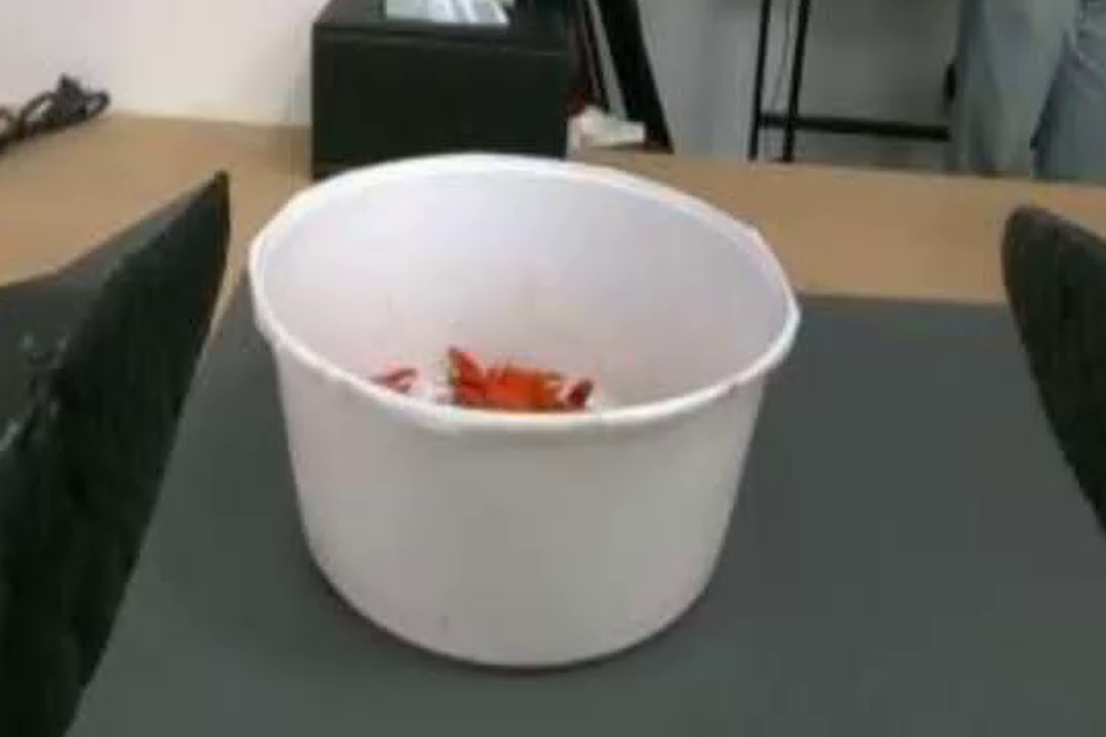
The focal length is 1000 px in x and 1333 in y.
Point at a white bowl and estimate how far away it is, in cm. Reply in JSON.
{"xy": [528, 423], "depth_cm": 32.6}
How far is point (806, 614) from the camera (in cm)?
41.2
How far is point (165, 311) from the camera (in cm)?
11.1
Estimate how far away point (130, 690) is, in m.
0.36
